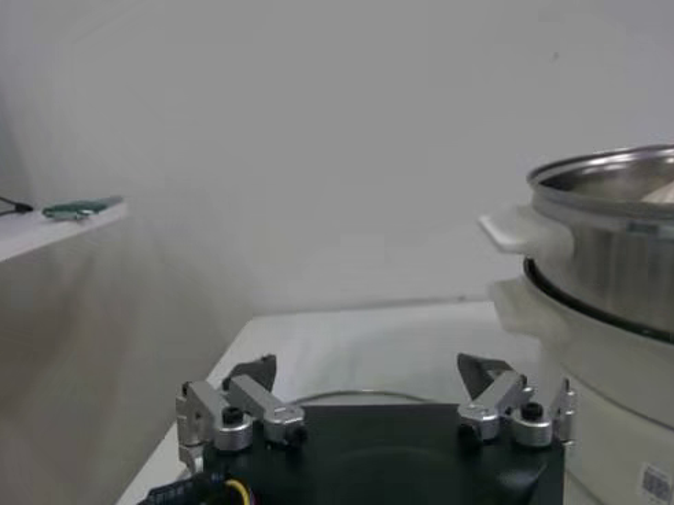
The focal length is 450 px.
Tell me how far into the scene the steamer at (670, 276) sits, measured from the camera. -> 9in
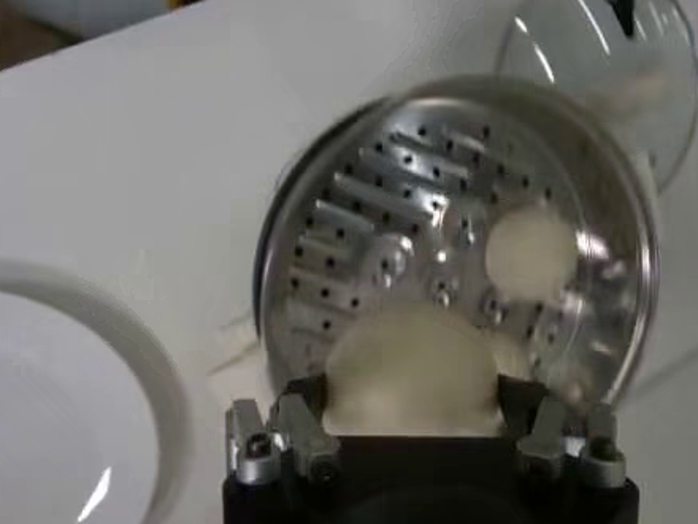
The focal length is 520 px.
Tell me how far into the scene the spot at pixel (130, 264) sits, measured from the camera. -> 20in
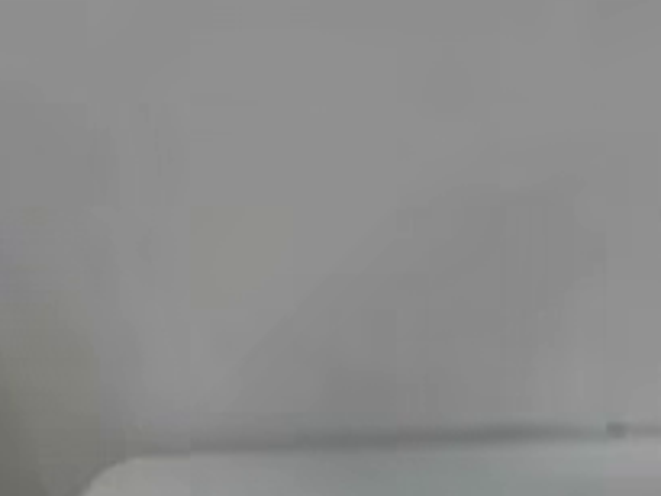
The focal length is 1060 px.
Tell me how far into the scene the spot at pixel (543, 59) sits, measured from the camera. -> 25in
